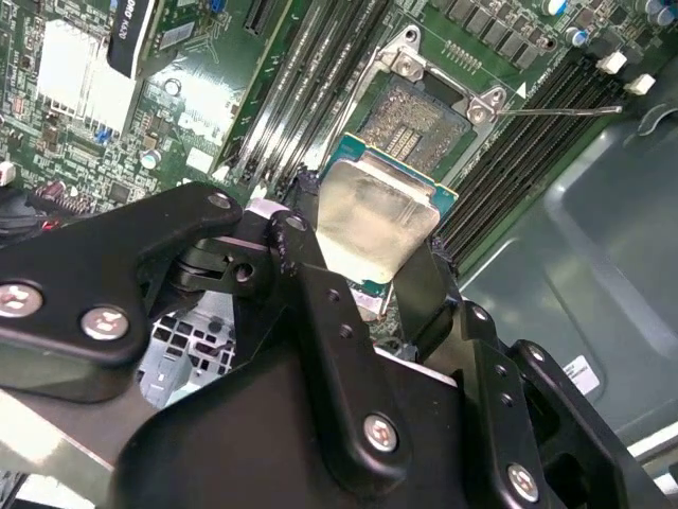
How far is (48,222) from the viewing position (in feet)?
0.854

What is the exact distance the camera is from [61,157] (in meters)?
0.243

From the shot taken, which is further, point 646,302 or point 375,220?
point 646,302

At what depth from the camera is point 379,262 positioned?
15.6 cm

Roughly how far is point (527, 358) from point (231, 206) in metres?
0.085

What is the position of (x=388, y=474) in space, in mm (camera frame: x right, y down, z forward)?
(7, 30, 57)

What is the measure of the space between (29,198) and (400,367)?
0.268 meters

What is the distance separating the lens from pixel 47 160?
0.244 m

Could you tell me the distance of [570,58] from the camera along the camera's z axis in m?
0.207

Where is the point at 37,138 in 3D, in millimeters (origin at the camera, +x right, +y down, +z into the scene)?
(-170, -65, 237)

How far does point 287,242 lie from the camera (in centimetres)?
10.3

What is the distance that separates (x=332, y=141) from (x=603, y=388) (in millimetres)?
174

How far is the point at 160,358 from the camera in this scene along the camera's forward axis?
29.4 cm

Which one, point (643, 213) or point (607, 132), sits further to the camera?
point (607, 132)

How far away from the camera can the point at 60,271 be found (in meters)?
0.063

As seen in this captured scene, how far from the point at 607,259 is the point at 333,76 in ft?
0.526

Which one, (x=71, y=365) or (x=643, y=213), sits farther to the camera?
(x=643, y=213)
